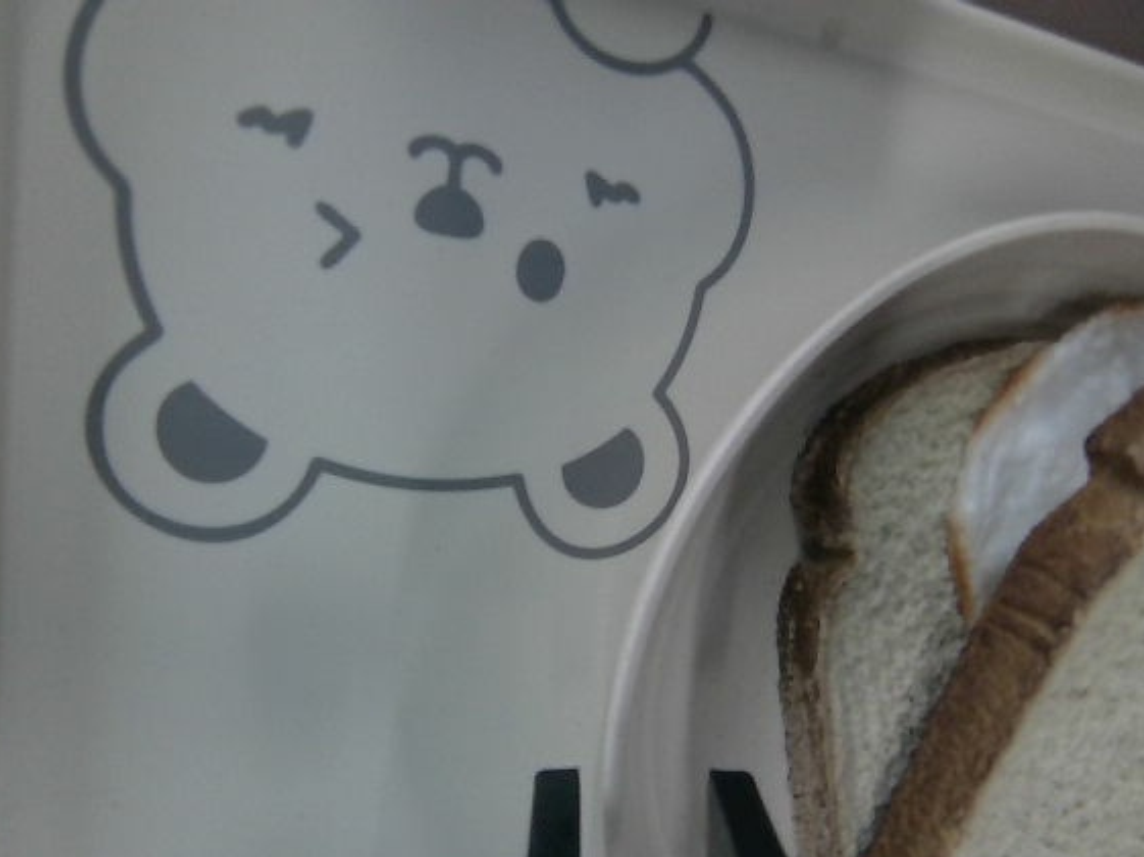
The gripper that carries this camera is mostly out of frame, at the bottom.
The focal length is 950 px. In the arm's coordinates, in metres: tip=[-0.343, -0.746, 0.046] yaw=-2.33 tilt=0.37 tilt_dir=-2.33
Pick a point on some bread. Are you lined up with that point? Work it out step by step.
Bread: at (1114, 776)
Going straight down, the gripper lands at: (593, 782)
Error right in the picture ≈ 0.107 m
Error up in the picture ≈ -0.008 m
Picture right, in the arm's axes = (cos(yaw), sin(yaw)) = (cos(-2.33), sin(-2.33)) = (-0.688, -0.725)
Picture up, in the arm's axes = (-sin(yaw), cos(yaw)) = (0.725, -0.688)
Move = error right × picture right + error up × picture up = 0.107 × (-0.688, -0.725) + (-0.008) × (0.725, -0.688) = (-0.079, -0.072) m
New position = tip + move = (-0.343, -0.746) + (-0.079, -0.072) = (-0.422, -0.818) m
Length of the move = √((-0.079)² + (-0.072)²) = 0.107 m
Lined up (within 0.02 m)? 0.107 ≥ 0.02, so no
